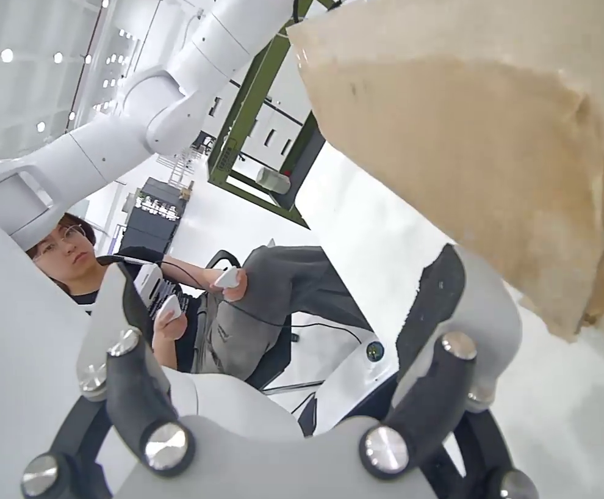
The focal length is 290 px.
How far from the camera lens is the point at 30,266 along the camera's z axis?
27.2 cm

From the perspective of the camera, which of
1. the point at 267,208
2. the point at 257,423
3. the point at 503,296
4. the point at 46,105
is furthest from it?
the point at 46,105

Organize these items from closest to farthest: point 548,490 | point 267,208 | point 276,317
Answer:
point 548,490 → point 276,317 → point 267,208

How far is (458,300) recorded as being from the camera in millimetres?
77

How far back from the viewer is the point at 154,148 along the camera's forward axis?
1.465 feet

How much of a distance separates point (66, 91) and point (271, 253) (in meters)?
7.17

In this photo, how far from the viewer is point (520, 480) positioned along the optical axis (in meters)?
0.06

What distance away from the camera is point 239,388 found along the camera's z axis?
38.8 centimetres

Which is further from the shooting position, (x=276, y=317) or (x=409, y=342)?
(x=276, y=317)

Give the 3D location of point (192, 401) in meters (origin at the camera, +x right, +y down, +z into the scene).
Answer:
(-0.126, 0.173, 0.318)

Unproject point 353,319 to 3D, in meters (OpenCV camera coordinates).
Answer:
(0.135, 0.196, 0.819)

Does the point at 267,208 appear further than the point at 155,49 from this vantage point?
No

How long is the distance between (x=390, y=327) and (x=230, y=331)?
0.56 m

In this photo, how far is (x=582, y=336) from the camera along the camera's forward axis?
22.2cm

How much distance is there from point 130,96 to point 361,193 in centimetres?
41.0

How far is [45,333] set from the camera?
24.1 centimetres

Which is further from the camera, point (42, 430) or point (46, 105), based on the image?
point (46, 105)

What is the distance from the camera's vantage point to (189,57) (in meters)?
0.40

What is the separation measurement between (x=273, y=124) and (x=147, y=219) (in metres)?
3.93

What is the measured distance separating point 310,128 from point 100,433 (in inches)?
55.32

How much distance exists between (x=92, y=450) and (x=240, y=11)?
473mm

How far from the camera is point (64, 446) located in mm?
61

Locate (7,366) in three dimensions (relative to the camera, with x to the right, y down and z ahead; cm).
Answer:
(-23.3, 9.3, 20.3)
